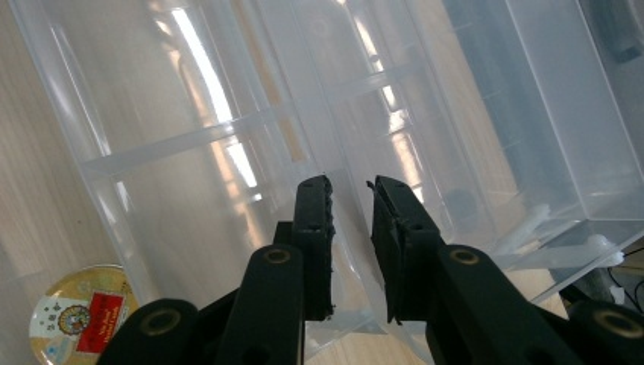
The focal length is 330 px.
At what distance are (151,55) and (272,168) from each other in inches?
5.37

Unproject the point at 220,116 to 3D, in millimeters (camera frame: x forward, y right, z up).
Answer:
(287, -87, 57)

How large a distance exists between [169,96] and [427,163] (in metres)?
0.25

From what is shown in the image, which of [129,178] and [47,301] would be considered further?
[129,178]

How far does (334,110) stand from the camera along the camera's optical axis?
0.32 metres

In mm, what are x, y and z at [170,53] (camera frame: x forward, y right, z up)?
(279, -128, 109)

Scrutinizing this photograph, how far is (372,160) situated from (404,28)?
0.494 ft

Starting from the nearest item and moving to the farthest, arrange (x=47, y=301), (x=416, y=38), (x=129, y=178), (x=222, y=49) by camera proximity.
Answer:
(x=47, y=301) < (x=129, y=178) < (x=222, y=49) < (x=416, y=38)

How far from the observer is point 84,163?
0.24 m

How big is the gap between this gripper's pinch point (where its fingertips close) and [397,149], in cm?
23.4

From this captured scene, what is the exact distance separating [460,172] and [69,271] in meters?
0.35

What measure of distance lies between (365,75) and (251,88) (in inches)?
4.53

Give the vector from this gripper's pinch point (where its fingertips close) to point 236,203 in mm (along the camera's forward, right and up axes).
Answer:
(164, -80, -11)

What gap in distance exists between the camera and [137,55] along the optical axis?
26.7 centimetres

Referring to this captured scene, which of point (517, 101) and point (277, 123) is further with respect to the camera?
point (517, 101)

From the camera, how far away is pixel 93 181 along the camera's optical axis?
0.24 meters

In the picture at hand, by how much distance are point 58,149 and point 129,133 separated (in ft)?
0.16

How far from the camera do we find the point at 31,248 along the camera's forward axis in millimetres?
224

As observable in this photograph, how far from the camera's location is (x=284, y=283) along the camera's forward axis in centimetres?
6.4

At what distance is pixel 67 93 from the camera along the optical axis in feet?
0.80

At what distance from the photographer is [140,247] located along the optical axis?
24.4 cm

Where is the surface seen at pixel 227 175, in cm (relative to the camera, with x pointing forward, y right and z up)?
(28.1, -8.0, 0.6)

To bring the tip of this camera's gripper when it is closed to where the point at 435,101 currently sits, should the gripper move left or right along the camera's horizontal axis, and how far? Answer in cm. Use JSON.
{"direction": "right", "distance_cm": 11.3}

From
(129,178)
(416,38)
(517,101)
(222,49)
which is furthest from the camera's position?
(517,101)

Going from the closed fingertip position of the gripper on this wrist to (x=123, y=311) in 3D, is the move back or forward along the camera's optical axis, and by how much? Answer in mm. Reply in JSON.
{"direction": "forward", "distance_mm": 104}

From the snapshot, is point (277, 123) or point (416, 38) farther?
point (416, 38)

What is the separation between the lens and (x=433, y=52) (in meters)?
0.36
